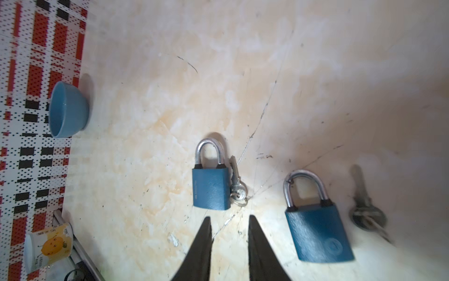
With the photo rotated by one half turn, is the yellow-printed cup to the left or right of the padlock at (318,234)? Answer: right
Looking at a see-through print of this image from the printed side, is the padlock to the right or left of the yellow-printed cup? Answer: right
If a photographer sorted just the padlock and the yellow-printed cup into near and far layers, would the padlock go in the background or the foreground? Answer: the foreground
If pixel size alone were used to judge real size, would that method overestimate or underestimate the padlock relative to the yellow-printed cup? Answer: overestimate
